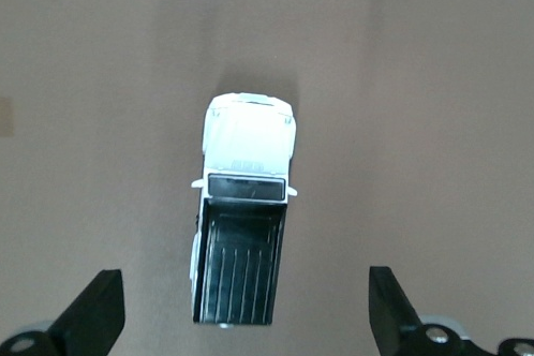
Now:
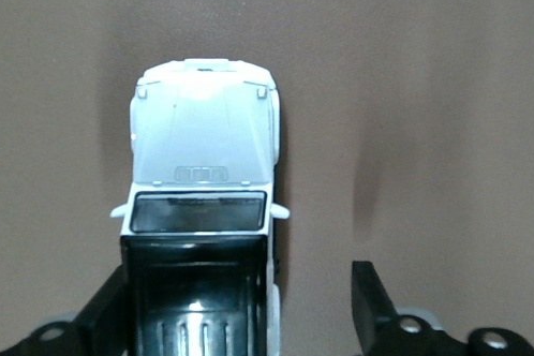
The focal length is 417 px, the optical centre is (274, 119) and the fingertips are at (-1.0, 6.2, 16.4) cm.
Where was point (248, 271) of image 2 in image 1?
[275, 223]
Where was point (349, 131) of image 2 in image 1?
[333, 143]
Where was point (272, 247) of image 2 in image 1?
[285, 209]
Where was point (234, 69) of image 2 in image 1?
[271, 103]
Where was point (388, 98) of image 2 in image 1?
[359, 124]
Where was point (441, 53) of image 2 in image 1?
[394, 99]
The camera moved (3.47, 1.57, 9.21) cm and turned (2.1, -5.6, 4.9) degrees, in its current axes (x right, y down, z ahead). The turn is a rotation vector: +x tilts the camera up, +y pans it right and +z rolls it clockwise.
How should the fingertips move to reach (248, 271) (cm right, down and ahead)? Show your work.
Same point in image 1: (275, 223)
Lens distortion: small
With the camera's turn undone = (275, 223) rotated by (-2.1, 5.6, -4.9) degrees = (326, 238)
Shift in x = 326 − 248 = 78 px
Pixels from centre = 326 − 274 = 52 px
Depth = (focal length × move right − pixels from centre × move ahead) ÷ shift = (417 × 3.47 − 52 × 9.21) ÷ 78 = (1446.99 − 478.92) ÷ 78 = 968.07 ÷ 78 = 12.4 cm
Right of the camera = (x − centre x) × depth ÷ focal length = (248 − 274) × 12.4 ÷ 417 = -0.8 cm
Down from the camera = (y − centre y) × depth ÷ focal length = (271 − 119) × 12.4 ÷ 417 = 4.5 cm
From the fingertips = (right, down, depth) − fingertips = (-0.8, 4.5, 12.4) − (-1.0, 6.2, 16.4) = (0.2, -1.7, -4.0) cm
If I closed now, would that point be between the fingertips? no
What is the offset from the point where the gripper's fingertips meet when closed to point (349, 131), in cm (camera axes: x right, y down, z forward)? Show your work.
Same point in image 1: (333, 143)
Lens distortion: small
With the camera's turn undone = (333, 143) rotated by (-2.1, 5.6, -4.9) degrees = (378, 152)
Shift in x = 378 − 349 = 29 px
Pixels from centre = 378 − 274 = 104 px
Depth = (focal length × move right − pixels from centre × move ahead) ÷ shift = (417 × 3.47 − 104 × 9.21) ÷ 29 = (1446.99 − 957.84) ÷ 29 = 489.15 ÷ 29 = 16.9 cm
Right of the camera = (x − centre x) × depth ÷ focal length = (349 − 274) × 16.9 ÷ 417 = 3.0 cm
Down from the camera = (y − centre y) × depth ÷ focal length = (131 − 119) × 16.9 ÷ 417 = 0.5 cm
From the fingertips = (right, down, depth) − fingertips = (3.0, 0.5, 16.9) − (-1.0, 6.2, 16.4) = (4.0, -5.7, 0.5) cm
If I closed now, would that point be between the fingertips? no
